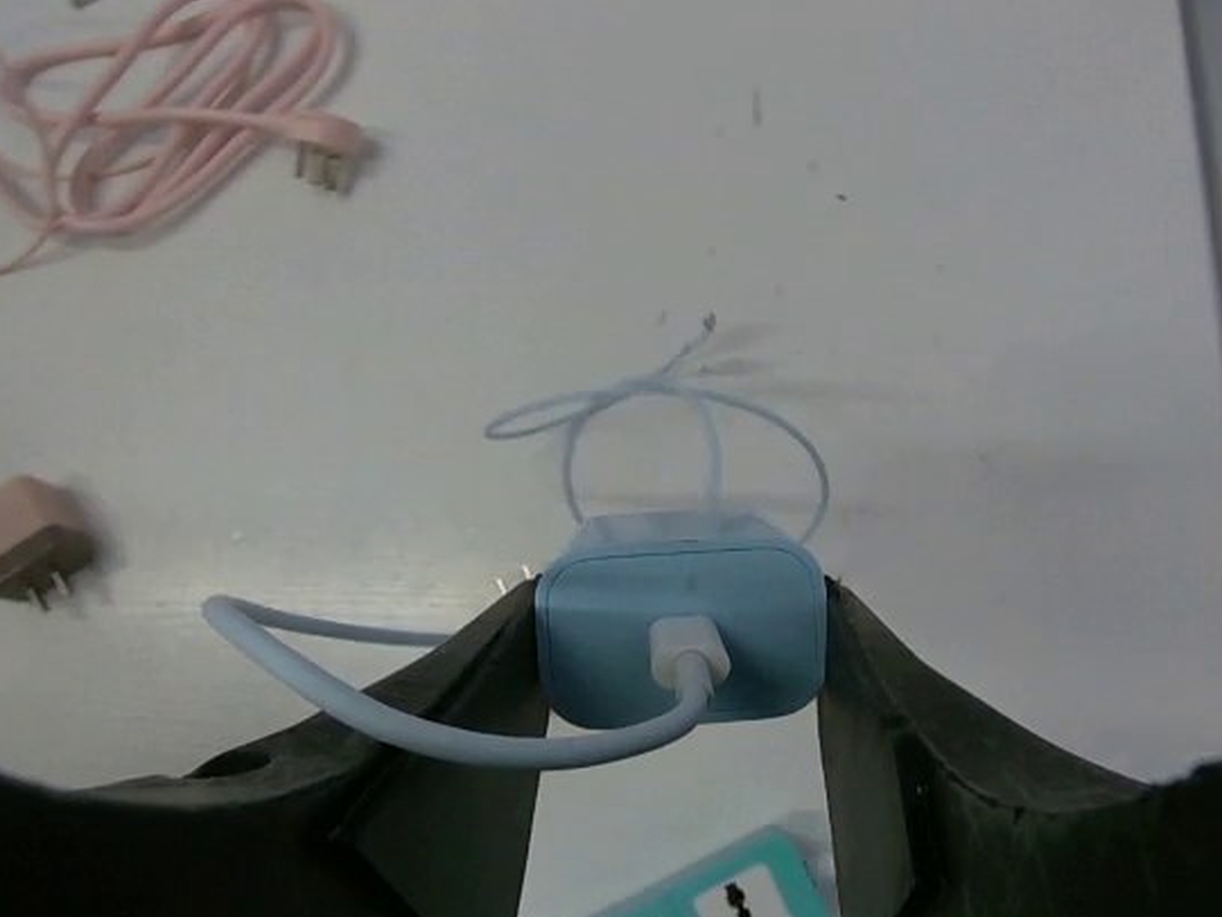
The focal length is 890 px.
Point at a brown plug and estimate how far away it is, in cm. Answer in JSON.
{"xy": [32, 534], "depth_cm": 40.0}
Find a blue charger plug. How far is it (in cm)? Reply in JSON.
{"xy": [631, 572], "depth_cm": 13.0}
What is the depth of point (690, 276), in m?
0.462
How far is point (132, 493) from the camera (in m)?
0.432
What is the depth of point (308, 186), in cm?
47.3
